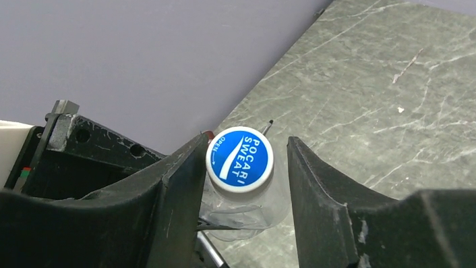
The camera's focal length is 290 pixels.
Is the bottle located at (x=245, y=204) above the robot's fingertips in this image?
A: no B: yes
A: no
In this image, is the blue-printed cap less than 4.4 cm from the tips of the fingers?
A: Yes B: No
A: Yes
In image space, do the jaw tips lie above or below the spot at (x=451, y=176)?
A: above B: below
A: above
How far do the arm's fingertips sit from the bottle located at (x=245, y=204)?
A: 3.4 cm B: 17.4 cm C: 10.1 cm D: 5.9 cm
A: 3.4 cm
